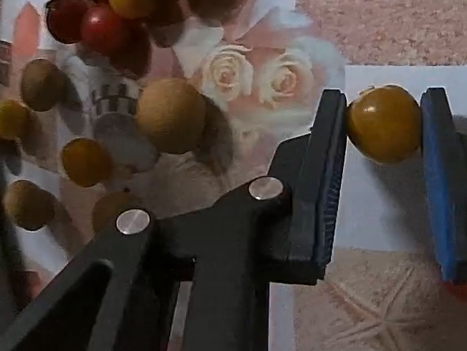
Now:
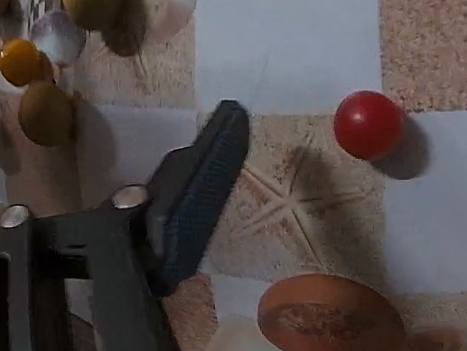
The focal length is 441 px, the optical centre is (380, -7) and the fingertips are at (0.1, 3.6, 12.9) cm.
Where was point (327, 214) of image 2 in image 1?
[421, 332]
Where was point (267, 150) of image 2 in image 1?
[367, 279]
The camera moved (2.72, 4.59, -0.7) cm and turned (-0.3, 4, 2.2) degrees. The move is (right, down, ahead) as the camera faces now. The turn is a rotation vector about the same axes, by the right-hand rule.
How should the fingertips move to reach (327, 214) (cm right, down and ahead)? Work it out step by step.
In image 1: (421, 332)
Lens distortion: too large to triangulate
Estimated depth ≈ 12.9 cm
Right of the camera ≈ -1.7 cm
Down from the camera ≈ 7.1 cm
Offset = (right, down, depth) - fingertips = (-1.7, 7.1, 12.9) - (0.1, 3.6, 12.9) = (-1.8, 3.5, 0.0) cm
Between the fingers? no
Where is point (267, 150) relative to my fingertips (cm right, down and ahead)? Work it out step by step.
In image 1: (367, 279)
Lens distortion: too large to triangulate
Estimated depth ≈ 13.5 cm
Right of the camera ≈ -3.7 cm
Down from the camera ≈ 5.1 cm
Offset = (right, down, depth) - fingertips = (-3.7, 5.1, 13.5) - (0.1, 3.6, 12.9) = (-3.8, 1.5, 0.6) cm
Between the fingers? maybe
